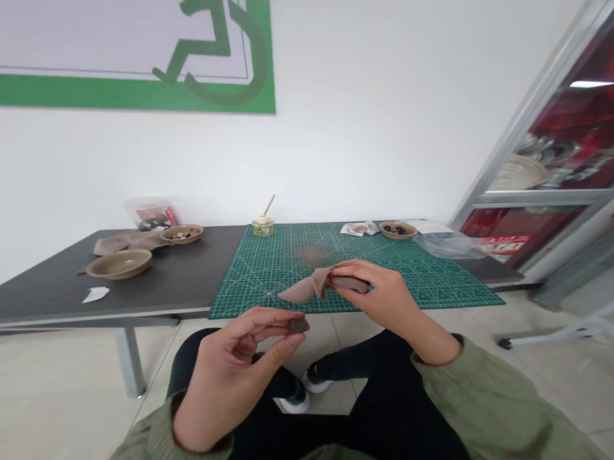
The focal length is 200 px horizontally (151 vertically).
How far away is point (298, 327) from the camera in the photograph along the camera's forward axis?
0.661 feet

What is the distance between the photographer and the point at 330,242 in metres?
0.615

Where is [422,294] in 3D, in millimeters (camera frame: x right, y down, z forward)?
(247, 184, 429)

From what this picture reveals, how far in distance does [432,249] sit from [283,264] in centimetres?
42.4

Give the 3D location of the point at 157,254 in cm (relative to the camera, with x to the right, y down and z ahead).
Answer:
(-40.0, 8.8, 52.7)

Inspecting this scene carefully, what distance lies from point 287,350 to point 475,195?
0.913 m

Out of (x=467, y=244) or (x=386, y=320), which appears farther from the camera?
(x=467, y=244)

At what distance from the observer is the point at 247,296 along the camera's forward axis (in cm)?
40.8

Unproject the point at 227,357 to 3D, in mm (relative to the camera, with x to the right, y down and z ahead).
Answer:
(-74, 158, 183)

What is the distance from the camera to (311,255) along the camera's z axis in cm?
54.9

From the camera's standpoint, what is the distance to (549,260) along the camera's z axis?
1.152m

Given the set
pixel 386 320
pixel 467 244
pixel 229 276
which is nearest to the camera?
pixel 386 320

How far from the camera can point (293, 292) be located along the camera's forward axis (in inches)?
11.09

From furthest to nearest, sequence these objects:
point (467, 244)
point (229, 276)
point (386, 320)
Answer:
point (467, 244) > point (229, 276) > point (386, 320)

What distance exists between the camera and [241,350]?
216 millimetres

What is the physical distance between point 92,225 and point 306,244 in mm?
890

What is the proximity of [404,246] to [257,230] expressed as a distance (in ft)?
1.508

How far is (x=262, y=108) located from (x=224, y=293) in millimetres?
593

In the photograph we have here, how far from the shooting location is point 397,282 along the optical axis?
0.247 meters

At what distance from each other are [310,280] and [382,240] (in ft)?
1.385

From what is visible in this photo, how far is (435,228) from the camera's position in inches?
25.74

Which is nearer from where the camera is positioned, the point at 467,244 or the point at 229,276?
the point at 229,276

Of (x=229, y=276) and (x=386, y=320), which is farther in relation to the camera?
(x=229, y=276)
